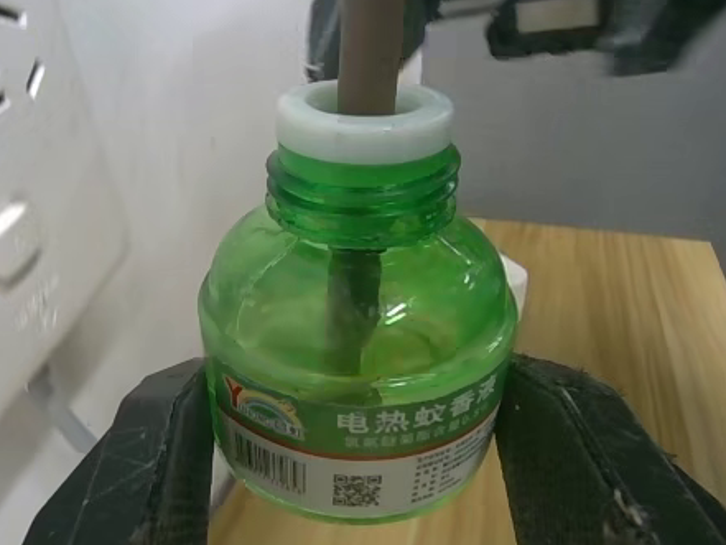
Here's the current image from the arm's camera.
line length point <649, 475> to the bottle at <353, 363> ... 0.033 meters
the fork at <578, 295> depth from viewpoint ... Fork not found
